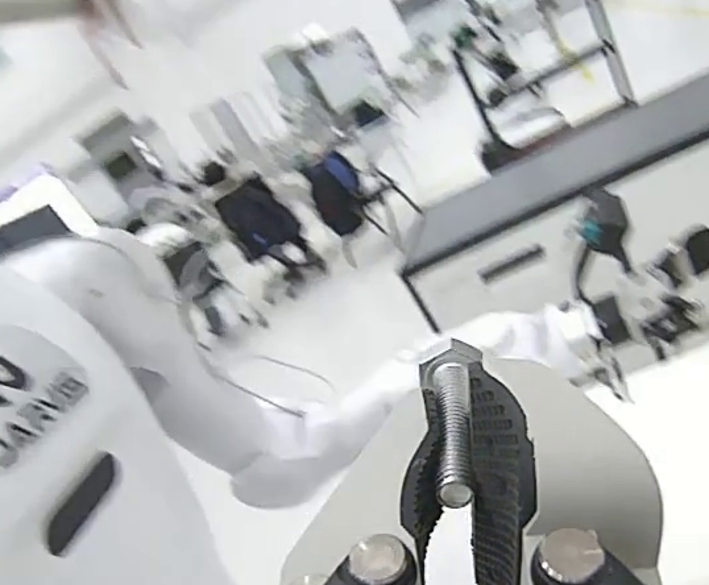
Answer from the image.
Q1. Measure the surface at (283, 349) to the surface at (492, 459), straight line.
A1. 394.6 centimetres

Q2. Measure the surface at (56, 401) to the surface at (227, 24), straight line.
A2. 630.2 centimetres

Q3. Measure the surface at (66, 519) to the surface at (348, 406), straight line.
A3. 35.4 centimetres

